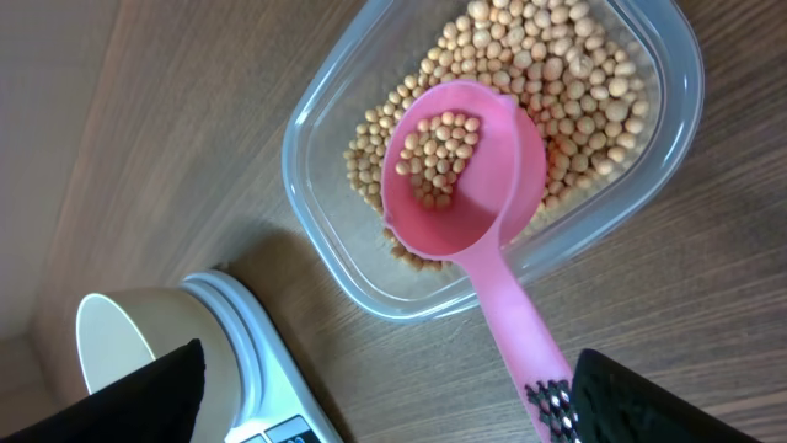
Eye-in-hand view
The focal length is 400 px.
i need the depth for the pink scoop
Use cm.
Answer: 18.3 cm.
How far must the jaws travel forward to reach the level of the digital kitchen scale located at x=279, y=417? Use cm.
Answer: 16.5 cm.
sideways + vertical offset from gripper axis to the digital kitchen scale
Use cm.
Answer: Left by 9.5 cm, down by 22.2 cm.
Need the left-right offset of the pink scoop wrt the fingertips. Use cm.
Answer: Right by 3.2 cm.
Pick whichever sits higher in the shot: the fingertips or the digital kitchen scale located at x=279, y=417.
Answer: The fingertips.
